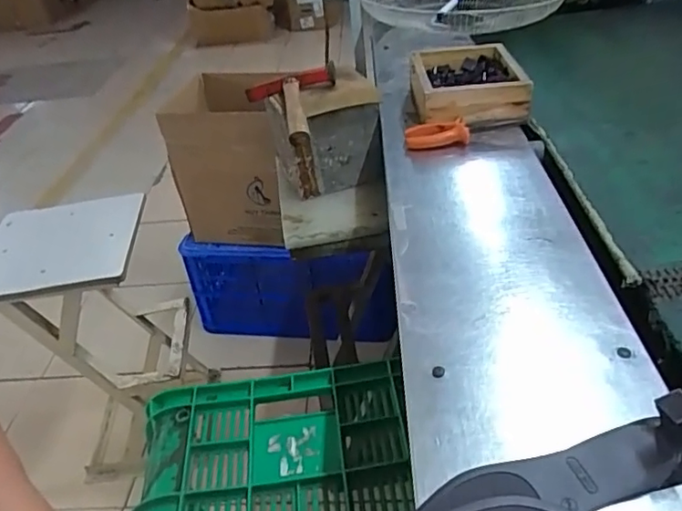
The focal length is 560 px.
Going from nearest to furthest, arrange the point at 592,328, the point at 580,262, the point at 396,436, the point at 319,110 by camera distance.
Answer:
1. the point at 592,328
2. the point at 580,262
3. the point at 396,436
4. the point at 319,110

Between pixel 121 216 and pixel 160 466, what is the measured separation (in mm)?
673

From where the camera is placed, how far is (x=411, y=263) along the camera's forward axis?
58.7 cm

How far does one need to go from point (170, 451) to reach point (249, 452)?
101 mm

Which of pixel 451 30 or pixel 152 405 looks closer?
pixel 152 405

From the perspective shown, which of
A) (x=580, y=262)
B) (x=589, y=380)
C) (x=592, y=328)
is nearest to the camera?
(x=589, y=380)

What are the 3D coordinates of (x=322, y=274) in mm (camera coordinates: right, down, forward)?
(-49, 49, 1464)

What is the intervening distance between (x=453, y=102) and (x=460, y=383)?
0.472 metres

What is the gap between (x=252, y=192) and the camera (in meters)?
1.475

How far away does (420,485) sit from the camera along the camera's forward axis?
0.384m

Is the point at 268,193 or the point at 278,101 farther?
the point at 268,193

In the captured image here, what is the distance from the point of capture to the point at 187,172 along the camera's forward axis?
1483 millimetres

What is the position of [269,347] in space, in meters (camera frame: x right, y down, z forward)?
(-0.221, 0.282, 1.731)

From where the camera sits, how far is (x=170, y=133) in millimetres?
1424

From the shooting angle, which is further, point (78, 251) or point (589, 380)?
point (78, 251)

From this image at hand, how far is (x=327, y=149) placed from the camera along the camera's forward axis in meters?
0.915

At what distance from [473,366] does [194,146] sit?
1.151 metres

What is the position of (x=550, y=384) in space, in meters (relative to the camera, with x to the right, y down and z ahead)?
(0.163, 0.100, 0.438)

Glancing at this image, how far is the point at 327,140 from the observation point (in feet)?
2.973

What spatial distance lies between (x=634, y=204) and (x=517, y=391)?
0.362 m

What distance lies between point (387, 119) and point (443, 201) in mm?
277

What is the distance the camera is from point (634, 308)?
53.6cm

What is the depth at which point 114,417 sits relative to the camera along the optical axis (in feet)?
5.104
